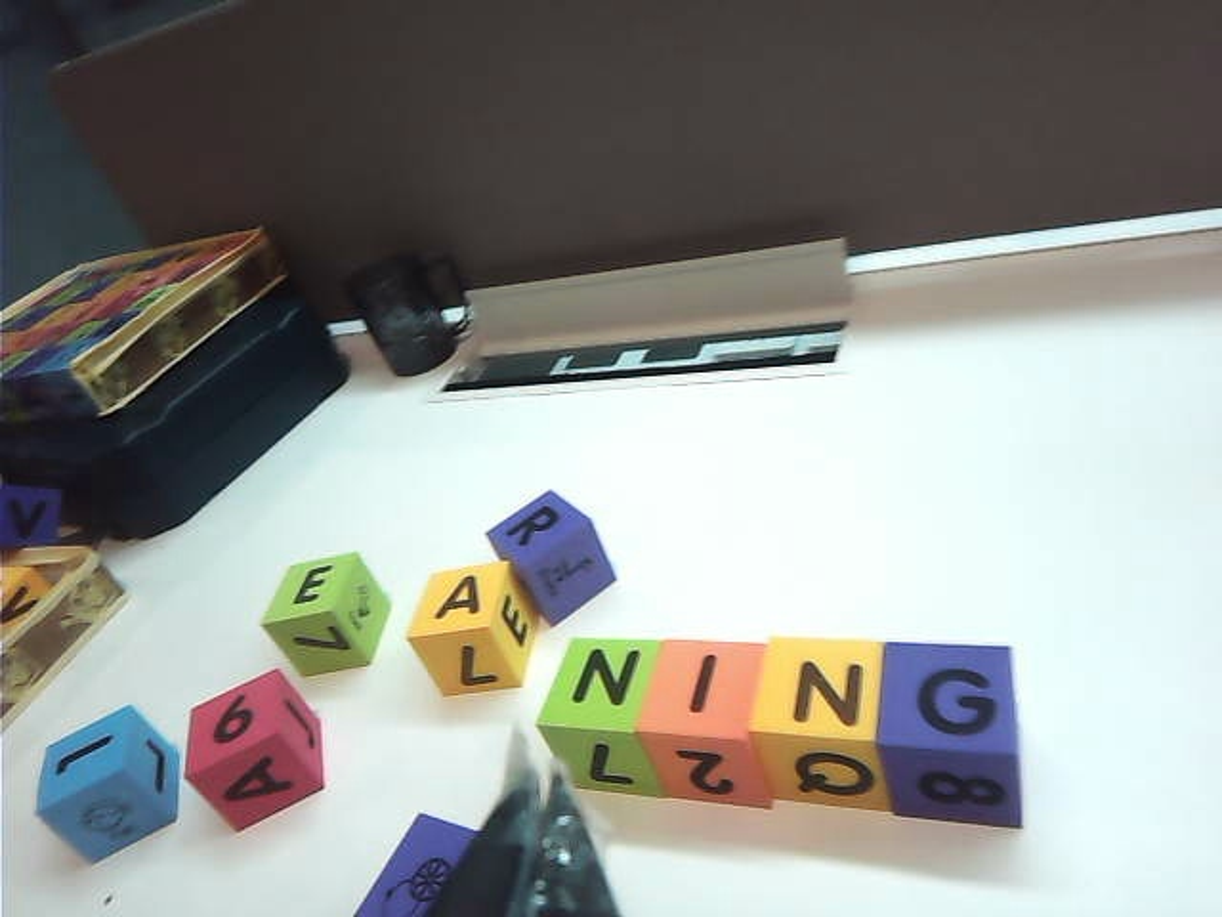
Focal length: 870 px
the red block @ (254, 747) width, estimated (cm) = 7.7
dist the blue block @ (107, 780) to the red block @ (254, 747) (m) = 0.091
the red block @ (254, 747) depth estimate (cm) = 46.0
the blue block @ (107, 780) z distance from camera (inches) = 18.7
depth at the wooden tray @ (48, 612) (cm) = 65.2
